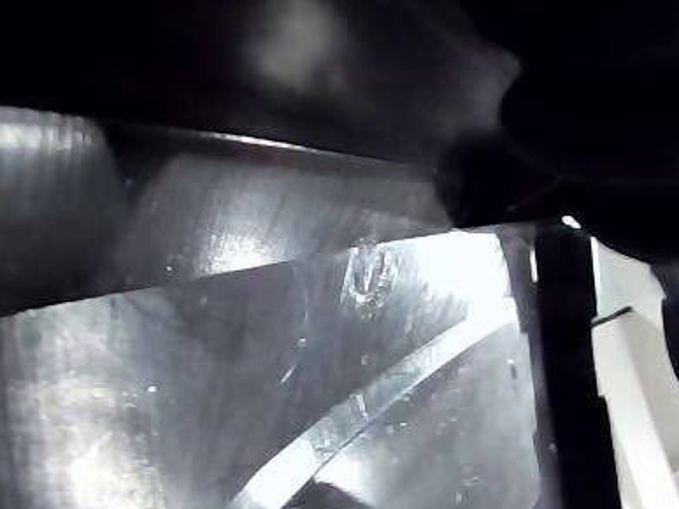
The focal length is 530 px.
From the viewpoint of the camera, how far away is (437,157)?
10.9 cm

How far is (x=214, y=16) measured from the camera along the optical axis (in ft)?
0.219

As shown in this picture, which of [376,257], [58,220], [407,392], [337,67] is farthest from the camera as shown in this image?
[407,392]

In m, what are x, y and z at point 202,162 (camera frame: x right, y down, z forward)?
(-0.019, -0.012, 0.076)

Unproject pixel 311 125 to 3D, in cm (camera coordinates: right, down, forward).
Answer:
(-0.5, -2.0, 8.8)

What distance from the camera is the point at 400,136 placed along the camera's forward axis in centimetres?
10.0

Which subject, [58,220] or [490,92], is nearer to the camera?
[58,220]

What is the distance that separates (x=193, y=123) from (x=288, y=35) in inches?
0.72

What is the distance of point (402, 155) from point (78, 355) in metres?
0.067

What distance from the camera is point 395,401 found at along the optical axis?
15.3 cm

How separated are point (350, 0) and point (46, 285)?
0.212 ft

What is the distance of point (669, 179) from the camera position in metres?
0.074

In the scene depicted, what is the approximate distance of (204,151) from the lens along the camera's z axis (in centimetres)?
7.6

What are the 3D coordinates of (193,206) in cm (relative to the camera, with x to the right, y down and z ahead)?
(-2.3, -0.7, 8.4)

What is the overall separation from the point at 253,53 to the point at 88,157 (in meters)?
0.025

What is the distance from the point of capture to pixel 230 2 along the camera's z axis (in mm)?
69

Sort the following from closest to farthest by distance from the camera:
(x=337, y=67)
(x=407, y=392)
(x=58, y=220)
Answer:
(x=58, y=220)
(x=337, y=67)
(x=407, y=392)

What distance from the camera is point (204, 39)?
0.067 m

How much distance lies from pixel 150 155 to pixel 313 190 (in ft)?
0.099

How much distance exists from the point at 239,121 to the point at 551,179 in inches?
2.43

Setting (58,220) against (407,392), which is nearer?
(58,220)

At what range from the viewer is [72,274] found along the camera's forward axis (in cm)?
6.5

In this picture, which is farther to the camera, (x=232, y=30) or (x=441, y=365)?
(x=441, y=365)
